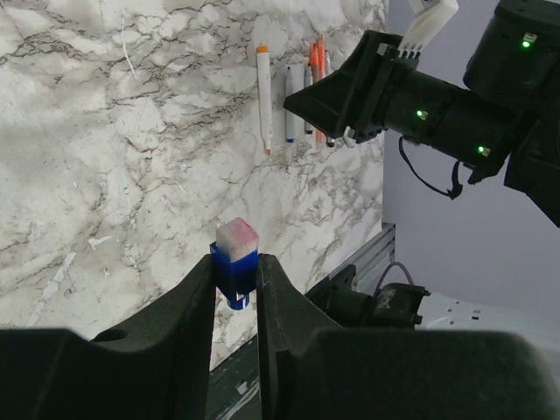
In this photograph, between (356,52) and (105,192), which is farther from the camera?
(356,52)

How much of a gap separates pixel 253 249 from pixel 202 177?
23.7 centimetres

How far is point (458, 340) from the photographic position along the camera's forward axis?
0.114ft

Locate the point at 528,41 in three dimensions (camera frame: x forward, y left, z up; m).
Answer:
(0.270, -0.170, 0.115)

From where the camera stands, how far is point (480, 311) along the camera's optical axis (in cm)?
48.0

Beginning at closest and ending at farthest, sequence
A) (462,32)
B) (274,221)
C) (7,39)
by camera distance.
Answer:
(7,39), (274,221), (462,32)

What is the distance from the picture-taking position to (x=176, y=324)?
78 millimetres

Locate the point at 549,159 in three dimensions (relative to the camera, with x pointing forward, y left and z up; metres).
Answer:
(0.301, -0.205, 0.038)

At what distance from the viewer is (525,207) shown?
2.272 ft

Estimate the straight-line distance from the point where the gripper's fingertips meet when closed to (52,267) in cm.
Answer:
16.2

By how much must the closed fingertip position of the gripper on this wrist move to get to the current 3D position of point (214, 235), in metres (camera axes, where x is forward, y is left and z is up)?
(0.222, 0.048, -0.005)

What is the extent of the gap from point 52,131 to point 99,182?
4.6 centimetres

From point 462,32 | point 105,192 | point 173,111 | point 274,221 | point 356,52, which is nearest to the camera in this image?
point 105,192

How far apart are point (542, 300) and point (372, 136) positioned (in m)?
0.56

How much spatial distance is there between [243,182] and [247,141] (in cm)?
4.3

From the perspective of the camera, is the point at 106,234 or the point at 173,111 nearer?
the point at 106,234

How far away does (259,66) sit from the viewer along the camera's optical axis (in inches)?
15.59

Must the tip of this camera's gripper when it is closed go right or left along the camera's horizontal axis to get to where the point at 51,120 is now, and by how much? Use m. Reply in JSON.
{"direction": "left", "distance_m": 0.127}

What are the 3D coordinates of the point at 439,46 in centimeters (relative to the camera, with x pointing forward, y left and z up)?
(69.7, -28.4, 29.2)

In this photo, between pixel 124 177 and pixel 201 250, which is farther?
pixel 201 250

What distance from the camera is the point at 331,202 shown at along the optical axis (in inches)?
23.00

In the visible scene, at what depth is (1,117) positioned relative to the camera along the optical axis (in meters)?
0.21

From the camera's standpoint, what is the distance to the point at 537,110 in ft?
0.97

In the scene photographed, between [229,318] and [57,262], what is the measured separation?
207mm

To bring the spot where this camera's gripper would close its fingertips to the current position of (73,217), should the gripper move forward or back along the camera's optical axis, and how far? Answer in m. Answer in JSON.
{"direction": "forward", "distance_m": 0.100}

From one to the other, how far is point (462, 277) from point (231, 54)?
0.65 m

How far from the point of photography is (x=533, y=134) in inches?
11.92
